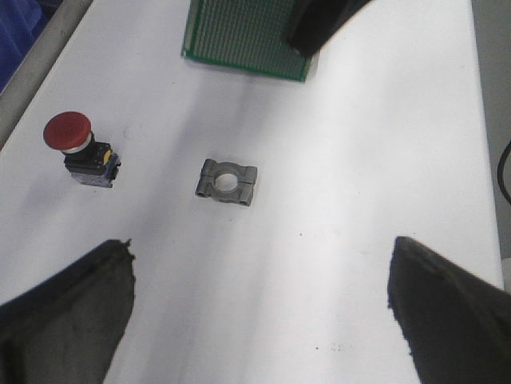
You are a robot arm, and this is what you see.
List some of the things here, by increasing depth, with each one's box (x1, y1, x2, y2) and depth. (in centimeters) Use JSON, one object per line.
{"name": "red push button switch", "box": [43, 111, 91, 152], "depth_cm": 32.4}
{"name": "gray metal clamp", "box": [196, 159, 257, 206], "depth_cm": 35.9}

